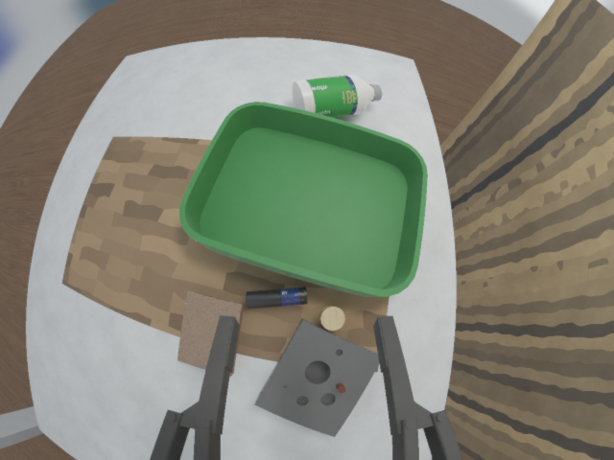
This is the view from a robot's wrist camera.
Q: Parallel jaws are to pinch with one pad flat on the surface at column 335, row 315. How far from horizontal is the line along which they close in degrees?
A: 90 deg
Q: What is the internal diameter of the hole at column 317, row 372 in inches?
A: 1in
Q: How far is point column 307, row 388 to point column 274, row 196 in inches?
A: 10in
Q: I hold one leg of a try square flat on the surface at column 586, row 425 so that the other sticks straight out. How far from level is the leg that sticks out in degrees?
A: 0 deg
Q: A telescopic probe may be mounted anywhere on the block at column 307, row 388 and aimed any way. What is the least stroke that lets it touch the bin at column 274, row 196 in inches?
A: 2in
